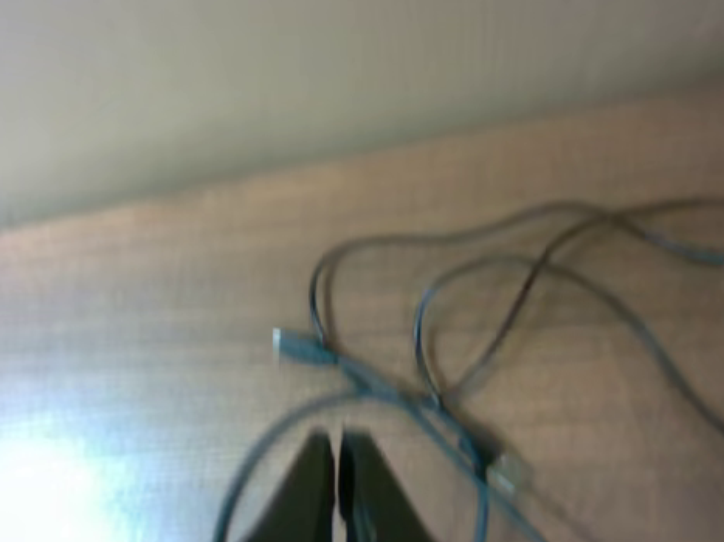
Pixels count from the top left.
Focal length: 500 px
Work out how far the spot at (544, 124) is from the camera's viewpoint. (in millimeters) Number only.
311
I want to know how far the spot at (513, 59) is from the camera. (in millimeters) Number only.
278
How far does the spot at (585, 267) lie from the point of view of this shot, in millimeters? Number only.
260
